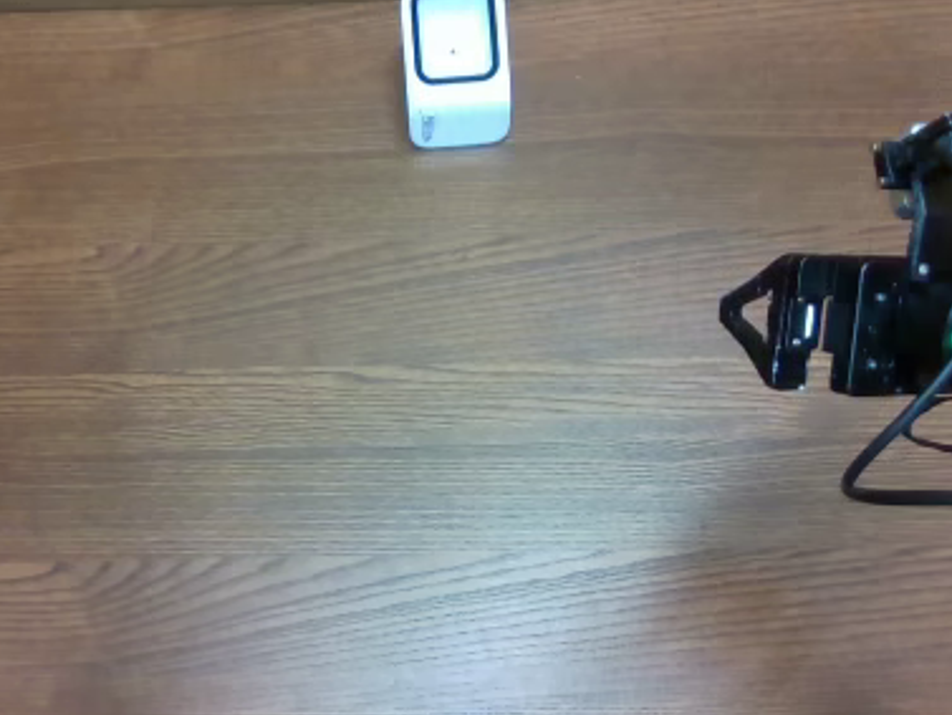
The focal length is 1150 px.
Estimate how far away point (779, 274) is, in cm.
55.9
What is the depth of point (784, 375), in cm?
56.8
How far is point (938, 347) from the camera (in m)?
0.527
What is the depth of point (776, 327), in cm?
56.3
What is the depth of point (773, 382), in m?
0.567
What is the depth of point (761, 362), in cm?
58.4
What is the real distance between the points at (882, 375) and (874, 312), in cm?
3.2
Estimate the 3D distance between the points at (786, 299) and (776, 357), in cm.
2.9
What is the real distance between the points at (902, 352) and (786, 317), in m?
0.056
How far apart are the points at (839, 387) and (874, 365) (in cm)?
2.1
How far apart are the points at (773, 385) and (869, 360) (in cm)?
4.5
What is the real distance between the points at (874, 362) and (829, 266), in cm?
5.1
